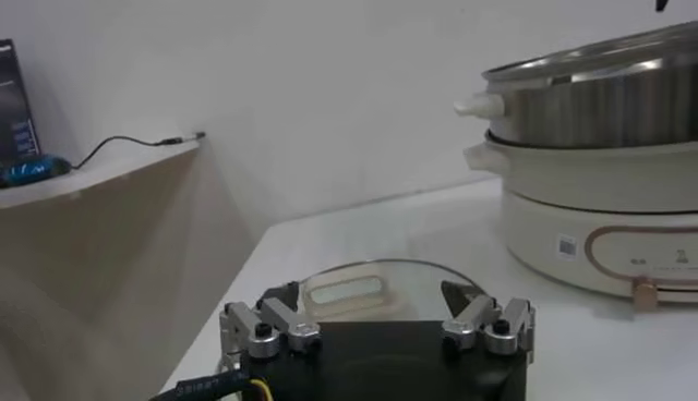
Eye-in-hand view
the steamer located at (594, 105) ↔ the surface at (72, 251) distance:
39.3 inches
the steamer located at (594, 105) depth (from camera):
10.9 inches
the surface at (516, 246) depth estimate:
16.1 inches
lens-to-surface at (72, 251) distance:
31.7 inches
